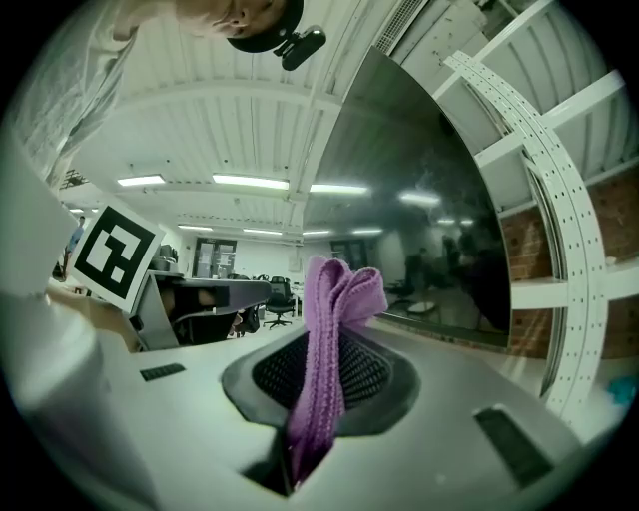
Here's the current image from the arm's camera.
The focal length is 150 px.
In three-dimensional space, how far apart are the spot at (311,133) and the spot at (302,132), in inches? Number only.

4.0

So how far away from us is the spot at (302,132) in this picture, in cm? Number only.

140.6

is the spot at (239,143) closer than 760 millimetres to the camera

No

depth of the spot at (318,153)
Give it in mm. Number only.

1760

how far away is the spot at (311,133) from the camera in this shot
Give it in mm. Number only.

1421

